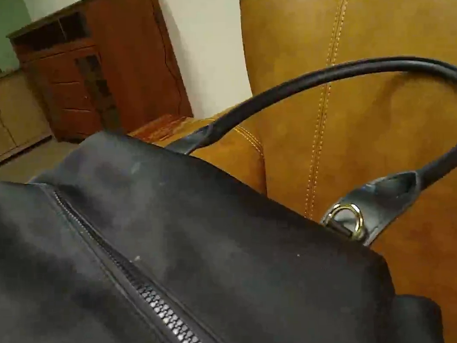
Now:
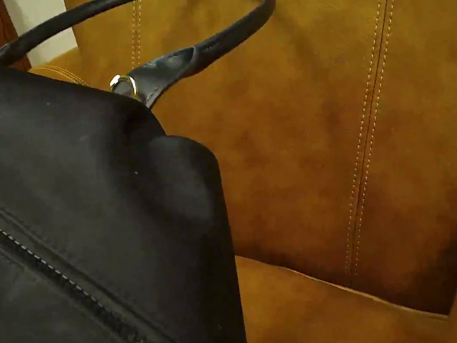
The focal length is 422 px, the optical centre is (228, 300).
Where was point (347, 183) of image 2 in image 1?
out of view
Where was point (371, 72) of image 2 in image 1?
out of view
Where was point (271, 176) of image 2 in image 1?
[447, 274]
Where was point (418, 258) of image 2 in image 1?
out of view
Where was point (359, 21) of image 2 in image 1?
out of view
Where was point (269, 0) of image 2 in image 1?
out of view
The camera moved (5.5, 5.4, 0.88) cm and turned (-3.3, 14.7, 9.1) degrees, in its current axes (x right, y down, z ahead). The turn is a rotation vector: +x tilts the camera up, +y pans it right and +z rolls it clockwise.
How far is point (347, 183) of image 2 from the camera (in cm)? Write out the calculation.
In image 1: out of view, so can't triangulate
Depth ≈ 39.9 cm
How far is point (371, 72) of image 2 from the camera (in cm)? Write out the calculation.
In image 1: out of view, so can't triangulate
Depth ≈ 34.5 cm
